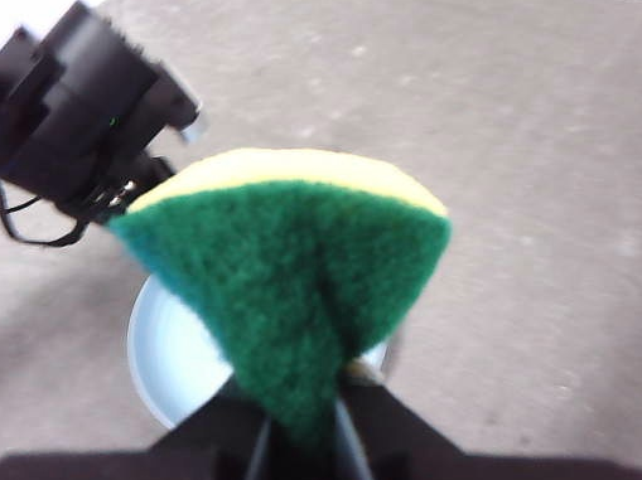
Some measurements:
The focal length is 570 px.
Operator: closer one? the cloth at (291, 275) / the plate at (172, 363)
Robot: The cloth.
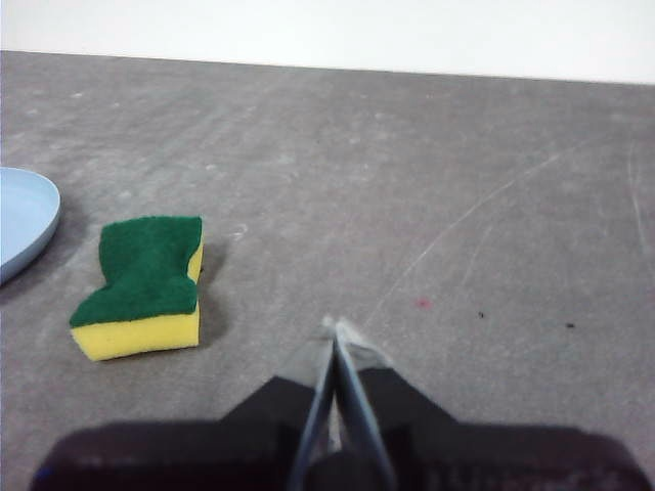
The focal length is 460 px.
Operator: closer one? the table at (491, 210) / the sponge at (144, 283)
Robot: The sponge.
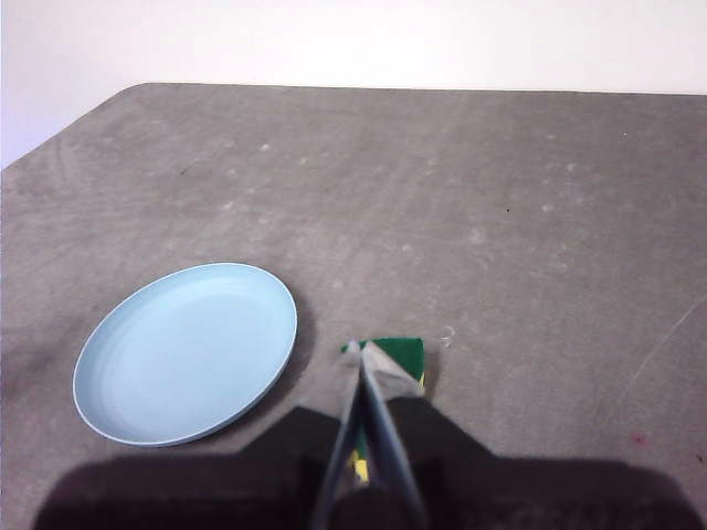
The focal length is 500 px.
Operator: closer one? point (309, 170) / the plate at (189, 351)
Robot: The plate at (189, 351).
